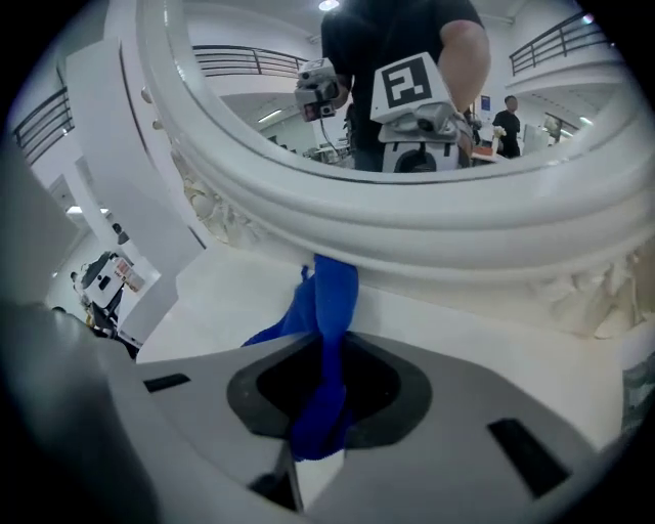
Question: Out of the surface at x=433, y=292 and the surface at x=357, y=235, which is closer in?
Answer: the surface at x=357, y=235

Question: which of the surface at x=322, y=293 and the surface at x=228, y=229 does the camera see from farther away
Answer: the surface at x=228, y=229

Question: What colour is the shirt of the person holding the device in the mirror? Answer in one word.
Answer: Black

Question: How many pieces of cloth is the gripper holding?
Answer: Just one

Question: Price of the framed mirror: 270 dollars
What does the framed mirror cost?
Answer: The framed mirror costs 270 dollars.

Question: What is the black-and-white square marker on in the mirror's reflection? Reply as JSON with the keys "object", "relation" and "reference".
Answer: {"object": "black-and-white square marker", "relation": "on", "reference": "white handheld device"}

